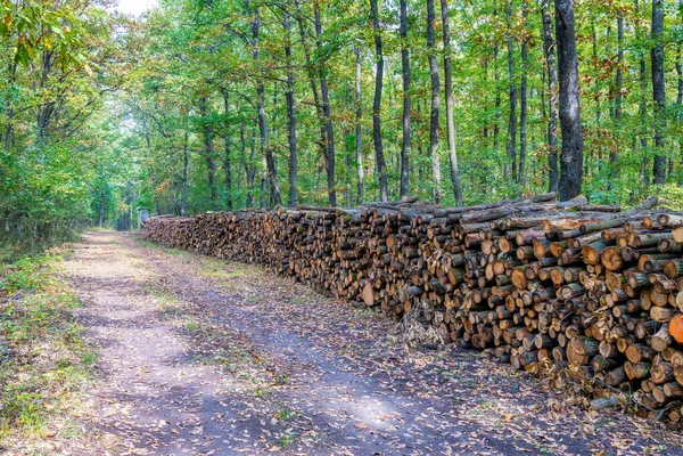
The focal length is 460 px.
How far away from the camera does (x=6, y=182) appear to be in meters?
13.9

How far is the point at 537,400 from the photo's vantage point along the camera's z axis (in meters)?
4.63

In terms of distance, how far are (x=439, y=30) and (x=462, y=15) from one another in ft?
11.2

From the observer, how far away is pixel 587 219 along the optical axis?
18.0 ft

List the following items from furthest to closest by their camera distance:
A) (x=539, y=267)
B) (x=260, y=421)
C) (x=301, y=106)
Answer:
(x=301, y=106) → (x=539, y=267) → (x=260, y=421)

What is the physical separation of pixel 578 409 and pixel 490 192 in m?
14.1

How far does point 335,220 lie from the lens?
34.1ft

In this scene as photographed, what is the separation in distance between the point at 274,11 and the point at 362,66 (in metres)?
8.36

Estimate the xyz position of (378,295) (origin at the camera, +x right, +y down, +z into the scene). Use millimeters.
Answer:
(689, 1262, 8555)

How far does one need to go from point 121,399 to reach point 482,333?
431 cm

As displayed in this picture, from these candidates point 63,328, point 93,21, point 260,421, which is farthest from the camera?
point 93,21

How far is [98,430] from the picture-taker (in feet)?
12.2

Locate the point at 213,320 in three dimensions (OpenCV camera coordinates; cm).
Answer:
(-221, 160, 793)

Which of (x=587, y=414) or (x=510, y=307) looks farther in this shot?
(x=510, y=307)

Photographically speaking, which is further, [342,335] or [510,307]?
[342,335]

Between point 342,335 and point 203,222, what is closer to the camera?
point 342,335

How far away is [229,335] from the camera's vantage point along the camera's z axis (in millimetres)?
6957

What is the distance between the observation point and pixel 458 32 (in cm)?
1748

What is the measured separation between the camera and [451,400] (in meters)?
4.74

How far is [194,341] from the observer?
6.52 metres

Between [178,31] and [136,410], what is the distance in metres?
24.4

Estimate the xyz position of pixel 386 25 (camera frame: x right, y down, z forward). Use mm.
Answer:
(1595, -7166, 16281)

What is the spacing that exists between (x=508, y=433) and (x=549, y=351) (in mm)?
1494
